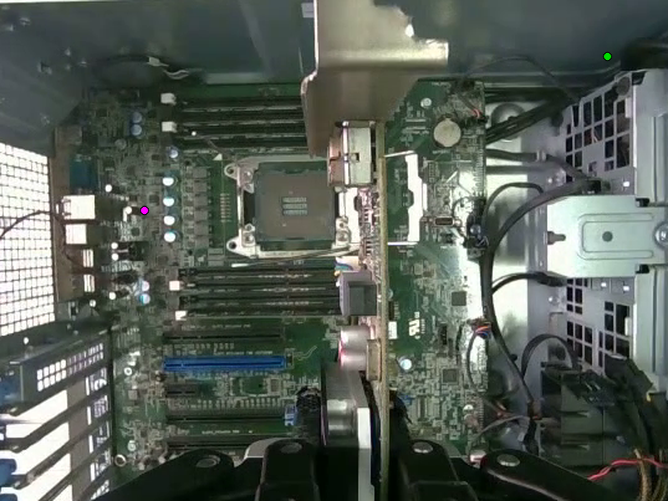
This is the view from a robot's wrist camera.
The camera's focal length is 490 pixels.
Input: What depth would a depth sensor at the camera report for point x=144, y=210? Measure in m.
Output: Around 0.365 meters.
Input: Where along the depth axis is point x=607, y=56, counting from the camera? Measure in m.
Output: Around 0.324 meters.
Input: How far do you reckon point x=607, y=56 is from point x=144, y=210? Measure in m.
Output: Around 0.338 meters.
